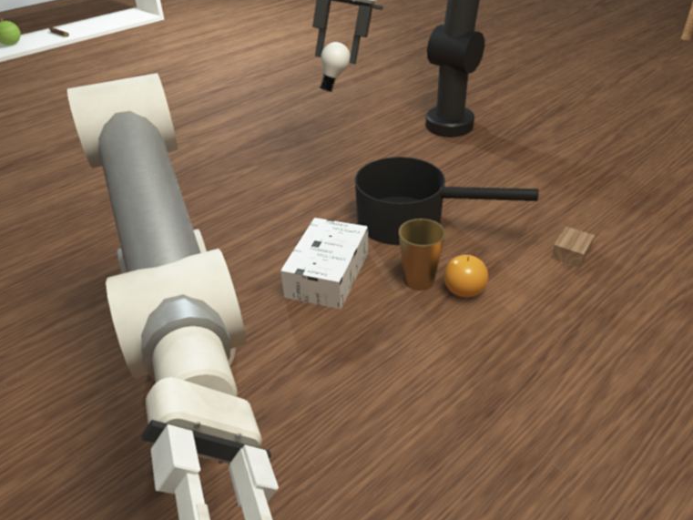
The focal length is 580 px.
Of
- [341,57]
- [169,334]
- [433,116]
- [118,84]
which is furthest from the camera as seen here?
[433,116]

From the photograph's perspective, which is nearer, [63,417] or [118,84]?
[118,84]

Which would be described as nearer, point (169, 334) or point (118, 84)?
point (169, 334)

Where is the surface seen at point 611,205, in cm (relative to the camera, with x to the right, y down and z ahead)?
(53.3, -11.0, 116.3)

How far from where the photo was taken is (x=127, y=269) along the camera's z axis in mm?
580

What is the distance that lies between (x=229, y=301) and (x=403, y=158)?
2.311 feet

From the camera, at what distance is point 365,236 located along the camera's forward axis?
3.376 ft

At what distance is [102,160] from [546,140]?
3.472ft

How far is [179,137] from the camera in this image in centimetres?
146.2

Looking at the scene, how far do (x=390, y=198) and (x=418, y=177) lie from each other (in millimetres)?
77

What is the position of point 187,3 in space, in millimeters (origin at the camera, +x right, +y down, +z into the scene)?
(-674, -1087, 2434)

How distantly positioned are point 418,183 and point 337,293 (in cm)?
35.6

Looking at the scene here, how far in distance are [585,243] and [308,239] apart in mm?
488

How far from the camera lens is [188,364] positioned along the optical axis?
0.45 m

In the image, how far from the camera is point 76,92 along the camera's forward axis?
68.3 centimetres

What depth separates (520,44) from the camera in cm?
190.4

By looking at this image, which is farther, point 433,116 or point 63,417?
point 433,116

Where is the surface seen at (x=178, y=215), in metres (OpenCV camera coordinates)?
(-0.176, -0.047, 0.603)

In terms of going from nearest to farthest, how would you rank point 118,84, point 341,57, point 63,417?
point 118,84 → point 63,417 → point 341,57

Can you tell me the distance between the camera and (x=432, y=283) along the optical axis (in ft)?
3.23

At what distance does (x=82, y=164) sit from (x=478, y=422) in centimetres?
109.6

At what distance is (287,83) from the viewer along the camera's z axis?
5.626 feet

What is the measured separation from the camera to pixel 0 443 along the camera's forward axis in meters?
0.78
